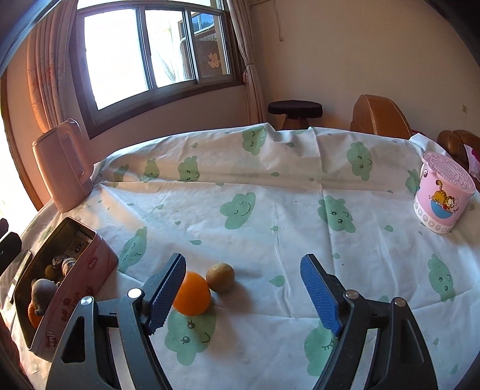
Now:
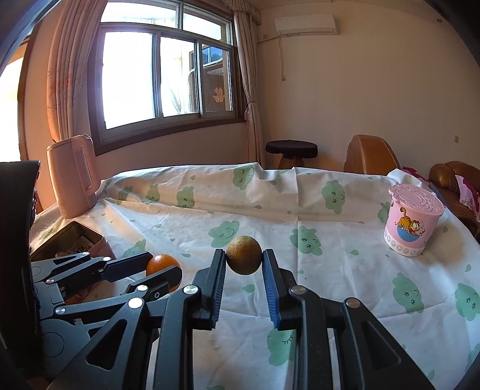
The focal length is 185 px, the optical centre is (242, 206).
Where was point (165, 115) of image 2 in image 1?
[159, 85]
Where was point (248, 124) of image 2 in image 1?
[247, 86]
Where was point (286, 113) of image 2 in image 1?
[287, 73]
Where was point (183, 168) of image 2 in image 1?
[182, 136]
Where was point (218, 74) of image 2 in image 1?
[211, 40]
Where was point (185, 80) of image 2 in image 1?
[177, 50]
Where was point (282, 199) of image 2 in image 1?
[302, 165]
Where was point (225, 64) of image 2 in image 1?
[218, 29]
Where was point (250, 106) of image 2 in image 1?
[248, 68]
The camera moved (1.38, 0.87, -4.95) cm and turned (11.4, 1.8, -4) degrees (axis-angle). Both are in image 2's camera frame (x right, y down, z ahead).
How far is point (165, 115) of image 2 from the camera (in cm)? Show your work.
In image 1: (159, 85)
Lens distortion: too large to triangulate
Estimated depth ≈ 138.4 cm
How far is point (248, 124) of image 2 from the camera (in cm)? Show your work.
In image 1: (247, 86)
Lens distortion: too large to triangulate
Estimated depth ≈ 216.7 cm
